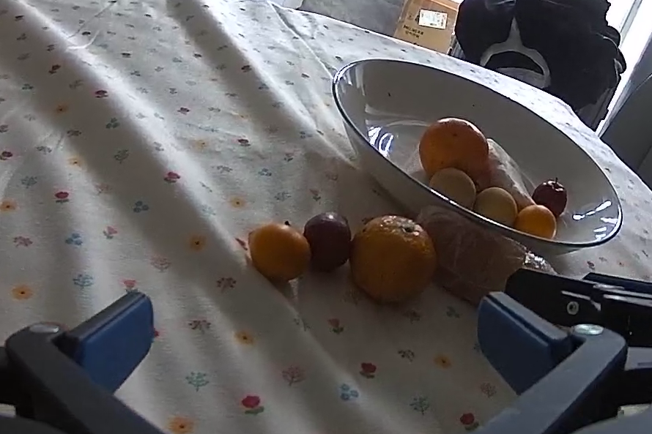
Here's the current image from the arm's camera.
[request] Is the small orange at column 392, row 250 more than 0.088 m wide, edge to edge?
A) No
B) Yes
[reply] A
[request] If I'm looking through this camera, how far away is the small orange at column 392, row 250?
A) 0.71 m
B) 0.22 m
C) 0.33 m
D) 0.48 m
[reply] B
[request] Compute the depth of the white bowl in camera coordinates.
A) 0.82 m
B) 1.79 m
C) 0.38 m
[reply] C
